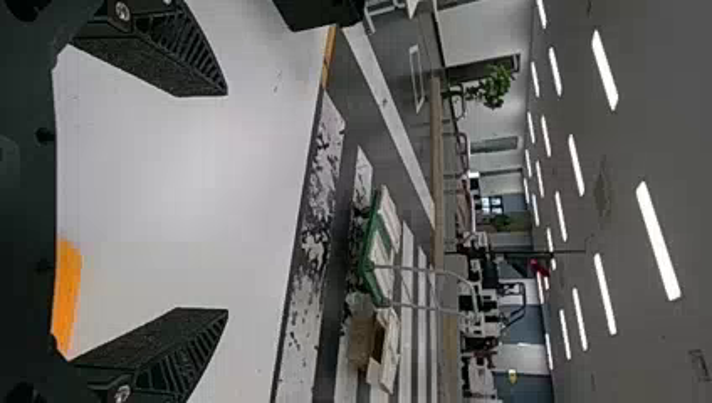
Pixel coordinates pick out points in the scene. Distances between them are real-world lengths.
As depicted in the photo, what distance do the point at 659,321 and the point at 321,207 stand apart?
4113 millimetres

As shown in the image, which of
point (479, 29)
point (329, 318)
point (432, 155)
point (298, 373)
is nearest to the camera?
point (298, 373)

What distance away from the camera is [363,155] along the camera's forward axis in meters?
3.454

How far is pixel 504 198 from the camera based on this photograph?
13.153 m

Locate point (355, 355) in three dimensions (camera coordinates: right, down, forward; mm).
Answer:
(-47, 1133, 2651)

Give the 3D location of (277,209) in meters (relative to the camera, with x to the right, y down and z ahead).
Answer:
(-0.143, 0.016, 0.625)

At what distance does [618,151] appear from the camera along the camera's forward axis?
190.29 inches

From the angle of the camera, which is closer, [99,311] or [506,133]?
[99,311]

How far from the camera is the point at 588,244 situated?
6.602 m

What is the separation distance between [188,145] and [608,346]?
743.9 cm

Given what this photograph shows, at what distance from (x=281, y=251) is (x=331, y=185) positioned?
207.1cm

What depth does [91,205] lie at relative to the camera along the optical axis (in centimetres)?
33.1

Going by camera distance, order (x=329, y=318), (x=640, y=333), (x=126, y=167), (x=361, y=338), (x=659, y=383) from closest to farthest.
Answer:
(x=126, y=167) → (x=329, y=318) → (x=361, y=338) → (x=659, y=383) → (x=640, y=333)

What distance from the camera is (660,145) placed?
3.678 metres

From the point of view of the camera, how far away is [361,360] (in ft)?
8.709

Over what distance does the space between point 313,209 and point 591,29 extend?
18.055 ft

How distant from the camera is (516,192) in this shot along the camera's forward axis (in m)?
13.057

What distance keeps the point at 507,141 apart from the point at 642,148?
29.009 feet

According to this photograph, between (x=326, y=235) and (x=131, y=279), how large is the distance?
2.189m

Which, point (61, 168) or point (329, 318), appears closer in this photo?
point (61, 168)

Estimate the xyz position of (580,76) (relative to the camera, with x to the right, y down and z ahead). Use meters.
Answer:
(3.766, -2.131, 6.237)

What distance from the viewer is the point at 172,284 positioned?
1.337ft

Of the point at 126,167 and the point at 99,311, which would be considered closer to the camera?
the point at 99,311
